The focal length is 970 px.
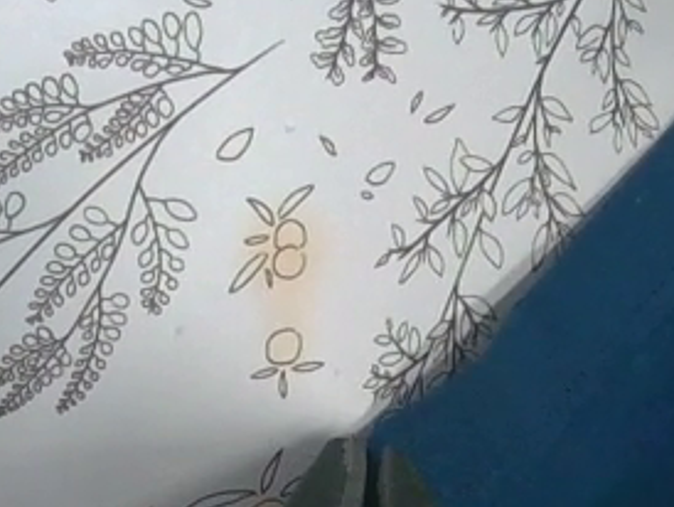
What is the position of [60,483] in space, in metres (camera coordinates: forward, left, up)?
(0.132, 0.038, -0.032)

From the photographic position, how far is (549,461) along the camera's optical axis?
16.0 centimetres

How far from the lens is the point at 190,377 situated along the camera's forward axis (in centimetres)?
13.9

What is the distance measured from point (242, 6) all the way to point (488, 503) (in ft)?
0.283

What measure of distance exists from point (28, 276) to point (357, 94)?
0.055 m

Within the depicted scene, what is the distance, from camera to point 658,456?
0.551 feet

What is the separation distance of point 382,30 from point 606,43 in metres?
0.044

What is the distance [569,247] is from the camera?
165 millimetres

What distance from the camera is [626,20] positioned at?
17.0 cm

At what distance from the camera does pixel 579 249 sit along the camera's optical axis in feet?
0.542

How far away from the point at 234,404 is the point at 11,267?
37 millimetres

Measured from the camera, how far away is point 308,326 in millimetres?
147

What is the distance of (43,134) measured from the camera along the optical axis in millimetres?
130

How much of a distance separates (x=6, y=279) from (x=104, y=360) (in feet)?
0.056

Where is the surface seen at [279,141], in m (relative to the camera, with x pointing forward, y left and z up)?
(0.144, 0.008, 0.016)

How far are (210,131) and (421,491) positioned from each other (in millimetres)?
58

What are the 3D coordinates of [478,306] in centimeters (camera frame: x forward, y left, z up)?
(16.0, -2.4, -0.9)

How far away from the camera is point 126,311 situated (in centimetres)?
13.5
